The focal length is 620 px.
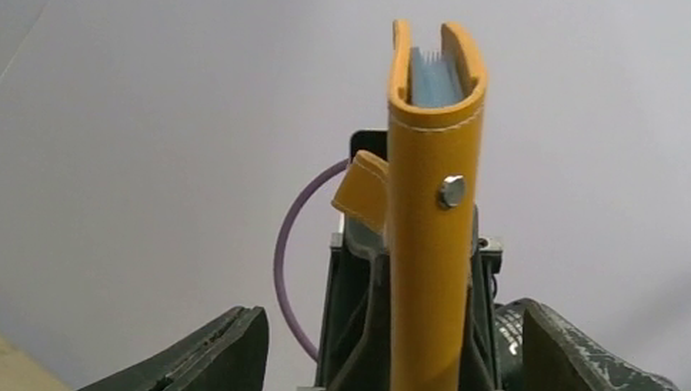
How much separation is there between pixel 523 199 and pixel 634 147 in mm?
156

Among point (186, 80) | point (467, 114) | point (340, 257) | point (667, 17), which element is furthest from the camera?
point (186, 80)

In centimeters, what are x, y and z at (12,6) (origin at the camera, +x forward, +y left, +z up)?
(83.1, 41.3, 23.6)

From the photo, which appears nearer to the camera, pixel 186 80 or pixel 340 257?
pixel 340 257

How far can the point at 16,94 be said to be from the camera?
881 mm

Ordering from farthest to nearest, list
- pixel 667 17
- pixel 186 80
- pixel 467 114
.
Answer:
pixel 186 80 → pixel 667 17 → pixel 467 114

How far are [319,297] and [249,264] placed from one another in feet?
0.334

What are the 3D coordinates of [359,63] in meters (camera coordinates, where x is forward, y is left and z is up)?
(0.791, -0.020, 0.168)

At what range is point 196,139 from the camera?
82.8cm

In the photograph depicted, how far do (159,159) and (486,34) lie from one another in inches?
17.81

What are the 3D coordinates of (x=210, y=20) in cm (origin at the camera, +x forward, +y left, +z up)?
(82.4, 17.0, 22.5)

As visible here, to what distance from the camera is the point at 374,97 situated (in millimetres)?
789

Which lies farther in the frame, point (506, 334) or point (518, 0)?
point (518, 0)

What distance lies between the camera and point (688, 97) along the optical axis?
0.731 m

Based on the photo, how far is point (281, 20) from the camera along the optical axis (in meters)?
0.807

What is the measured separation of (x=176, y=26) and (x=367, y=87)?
0.861 feet

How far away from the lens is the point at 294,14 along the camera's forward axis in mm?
804

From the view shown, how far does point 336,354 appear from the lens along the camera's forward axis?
9.24 inches

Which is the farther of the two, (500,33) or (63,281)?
(63,281)

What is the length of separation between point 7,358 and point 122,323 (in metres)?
0.137

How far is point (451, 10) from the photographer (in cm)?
77.3

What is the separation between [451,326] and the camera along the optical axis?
0.408 ft

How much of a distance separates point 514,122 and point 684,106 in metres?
0.217
